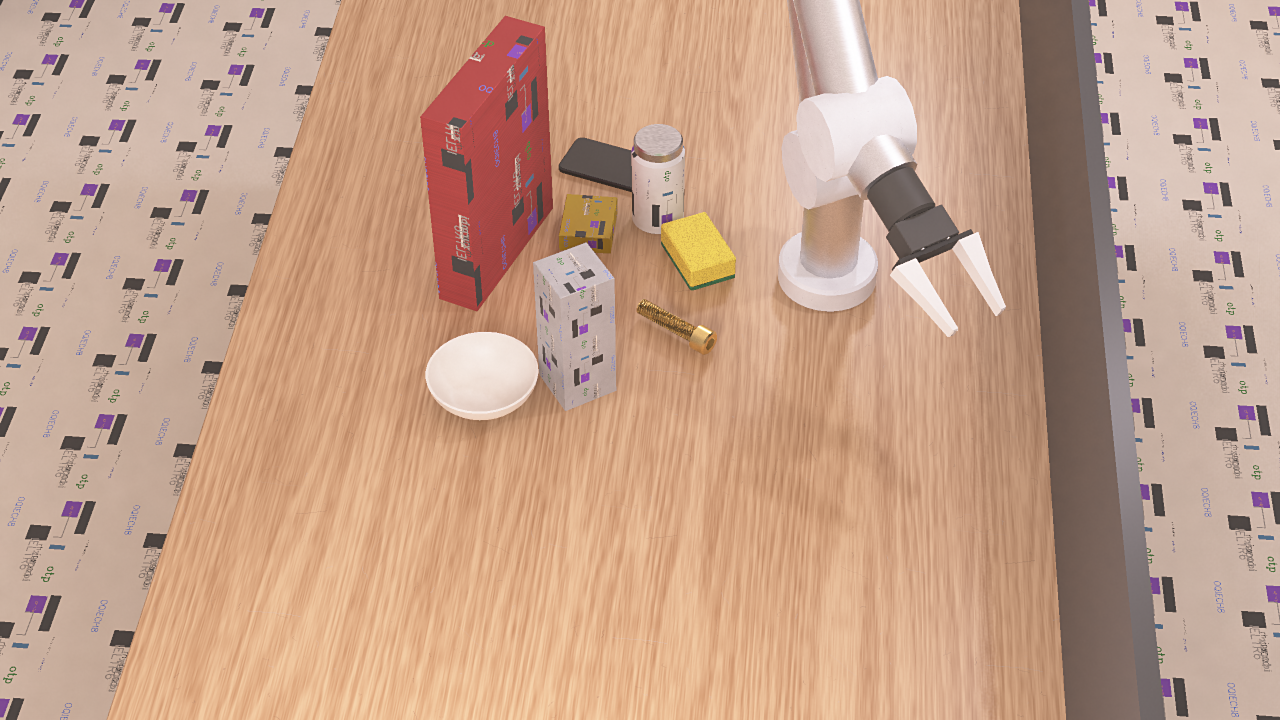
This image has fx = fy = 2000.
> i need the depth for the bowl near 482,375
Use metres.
2.35
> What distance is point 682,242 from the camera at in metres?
2.47
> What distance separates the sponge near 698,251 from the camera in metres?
2.46
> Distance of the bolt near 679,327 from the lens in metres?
2.38
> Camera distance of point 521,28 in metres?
2.35
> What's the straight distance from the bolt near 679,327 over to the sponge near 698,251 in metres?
0.12
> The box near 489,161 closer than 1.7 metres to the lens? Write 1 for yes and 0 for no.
0
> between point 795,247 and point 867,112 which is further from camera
point 795,247
